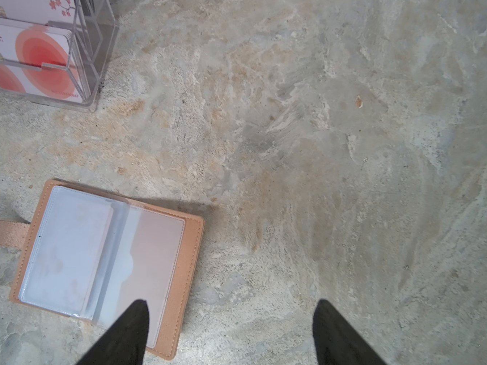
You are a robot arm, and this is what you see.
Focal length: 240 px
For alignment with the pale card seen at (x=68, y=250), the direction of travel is left.
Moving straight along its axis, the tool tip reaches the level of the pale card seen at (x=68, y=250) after 4.1 in.
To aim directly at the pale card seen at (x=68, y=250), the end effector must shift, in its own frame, down.
